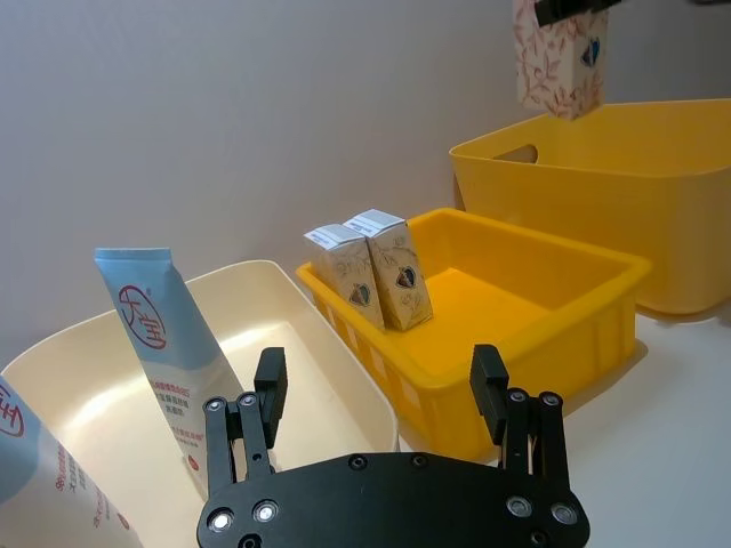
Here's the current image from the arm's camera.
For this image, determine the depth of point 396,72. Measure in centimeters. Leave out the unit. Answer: 47.6
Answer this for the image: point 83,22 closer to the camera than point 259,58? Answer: Yes.
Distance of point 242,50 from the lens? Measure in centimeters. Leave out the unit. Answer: 41.3
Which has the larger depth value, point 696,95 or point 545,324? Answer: point 696,95
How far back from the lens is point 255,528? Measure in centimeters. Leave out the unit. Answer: 10.7
